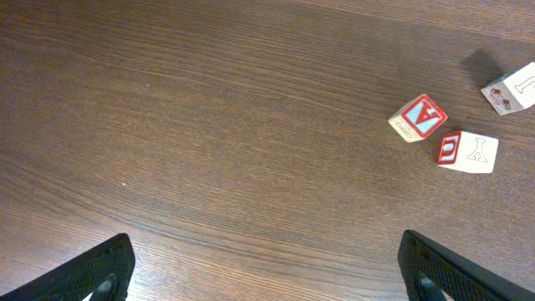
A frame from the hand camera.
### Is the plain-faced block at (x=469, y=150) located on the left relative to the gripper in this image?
No

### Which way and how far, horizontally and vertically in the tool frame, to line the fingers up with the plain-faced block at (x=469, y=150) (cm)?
Move 17 centimetres right and 3 centimetres down.

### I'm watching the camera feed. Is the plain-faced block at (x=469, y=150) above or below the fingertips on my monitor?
The plain-faced block at (x=469, y=150) appears above the fingertips in the image.

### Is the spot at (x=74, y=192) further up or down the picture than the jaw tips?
In the picture, the spot at (x=74, y=192) appears further up.

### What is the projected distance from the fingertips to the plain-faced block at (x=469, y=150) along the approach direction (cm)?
Roughly 14 centimetres ahead of the tips.

